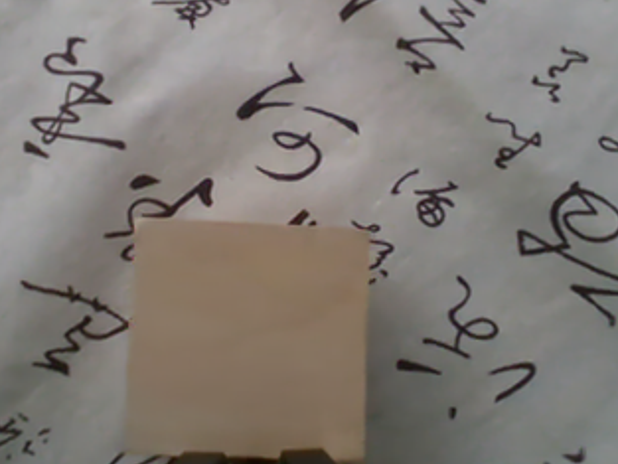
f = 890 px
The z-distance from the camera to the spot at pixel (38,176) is 10.8 in.
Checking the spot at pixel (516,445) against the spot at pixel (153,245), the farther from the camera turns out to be the spot at pixel (516,445).
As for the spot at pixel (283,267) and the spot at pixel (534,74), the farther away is the spot at pixel (534,74).
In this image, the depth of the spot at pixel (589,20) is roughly 11.7 in.
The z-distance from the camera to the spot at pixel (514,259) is 11.4 in.
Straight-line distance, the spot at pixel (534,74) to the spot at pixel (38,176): 6.4 in.
